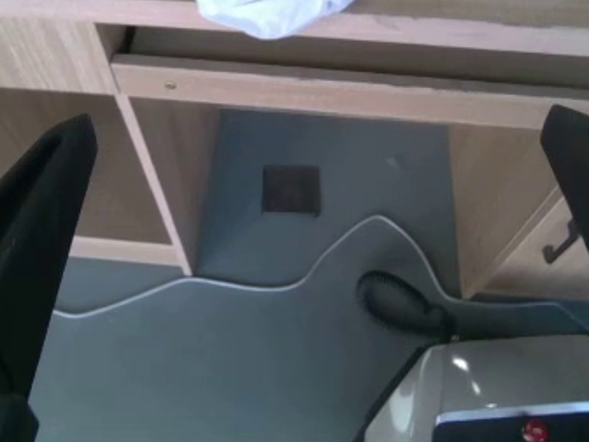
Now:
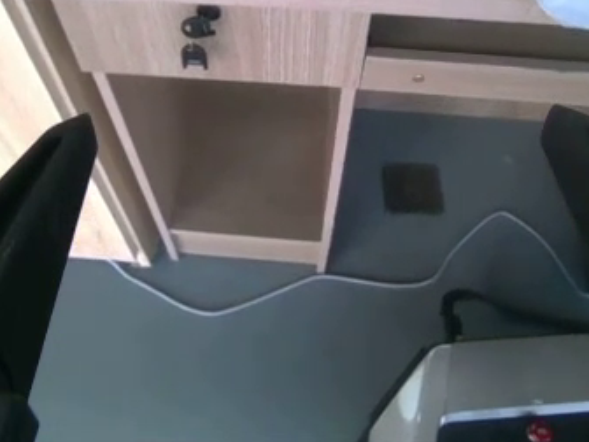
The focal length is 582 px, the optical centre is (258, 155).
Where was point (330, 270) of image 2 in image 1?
[197, 273]
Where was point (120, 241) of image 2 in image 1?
out of view
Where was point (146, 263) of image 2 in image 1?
hidden
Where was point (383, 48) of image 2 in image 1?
[133, 55]
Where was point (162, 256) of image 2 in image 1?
hidden
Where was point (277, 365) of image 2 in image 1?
[132, 367]
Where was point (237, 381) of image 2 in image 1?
[90, 383]
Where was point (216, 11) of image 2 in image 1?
out of view
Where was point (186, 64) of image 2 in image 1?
out of view
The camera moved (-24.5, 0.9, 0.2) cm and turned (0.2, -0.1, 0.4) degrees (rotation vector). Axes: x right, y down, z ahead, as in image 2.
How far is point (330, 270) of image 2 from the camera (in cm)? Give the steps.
In image 1: (197, 273)
Lens distortion: small
With the camera's turn undone = (197, 273) rotated by (-0.2, 0.1, -0.4) degrees = (199, 276)
Parallax in x = 199 - 330 = -131 px
Pixels from centre = 199 - 258 = -59 px
Depth = (focal length * move right - pixels from centre * move ahead) / parallax = (582 * (-24.5) - (-59) * 0.2) / (-131) = (-14259 - (-11.8)) / (-131) = -14247.2 / (-131) = 108.8 cm
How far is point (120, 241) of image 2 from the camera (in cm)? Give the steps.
In image 1: out of view, so can't triangulate
Depth ~ 94.1 cm
